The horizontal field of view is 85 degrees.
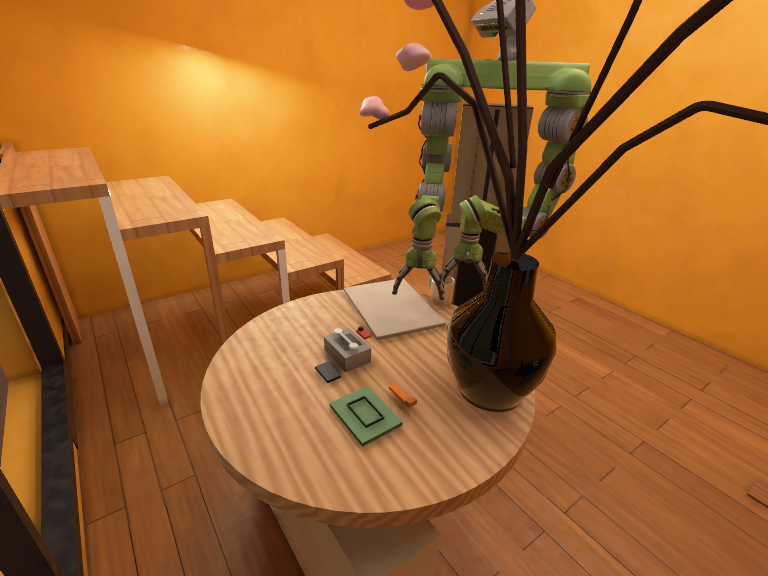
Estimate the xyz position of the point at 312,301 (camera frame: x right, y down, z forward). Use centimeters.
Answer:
(-27.1, 5.1, 159.7)

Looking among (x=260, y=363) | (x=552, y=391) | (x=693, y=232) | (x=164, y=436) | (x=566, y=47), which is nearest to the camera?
(x=260, y=363)

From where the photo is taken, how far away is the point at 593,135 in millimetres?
3021

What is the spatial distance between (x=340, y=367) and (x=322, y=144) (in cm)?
249.4

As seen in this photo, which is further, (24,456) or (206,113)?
(206,113)

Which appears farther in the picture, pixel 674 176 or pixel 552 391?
pixel 674 176

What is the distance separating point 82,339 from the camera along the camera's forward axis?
2617 millimetres

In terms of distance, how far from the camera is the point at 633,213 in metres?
2.933

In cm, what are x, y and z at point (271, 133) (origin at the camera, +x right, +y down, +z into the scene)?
(-81.5, -111.9, 305.2)

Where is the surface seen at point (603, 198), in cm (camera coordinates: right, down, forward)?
(160.4, -65.4, 307.7)

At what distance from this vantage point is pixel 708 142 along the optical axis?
2.486 m

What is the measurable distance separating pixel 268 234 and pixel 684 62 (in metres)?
2.616

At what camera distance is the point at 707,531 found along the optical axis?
5.393 feet

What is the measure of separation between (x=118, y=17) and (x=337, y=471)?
270.9cm

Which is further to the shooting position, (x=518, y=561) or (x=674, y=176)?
(x=674, y=176)

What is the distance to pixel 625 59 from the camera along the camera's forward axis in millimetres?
2732

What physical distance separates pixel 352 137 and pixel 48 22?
195.0 cm

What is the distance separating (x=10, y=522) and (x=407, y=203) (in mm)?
3642

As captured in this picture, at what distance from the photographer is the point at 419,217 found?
1.174m

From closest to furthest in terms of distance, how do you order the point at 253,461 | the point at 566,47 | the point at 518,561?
1. the point at 253,461
2. the point at 518,561
3. the point at 566,47

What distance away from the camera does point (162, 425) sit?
203.1cm

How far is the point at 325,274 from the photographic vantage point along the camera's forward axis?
271.0cm

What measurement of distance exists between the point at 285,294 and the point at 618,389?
1.927 metres
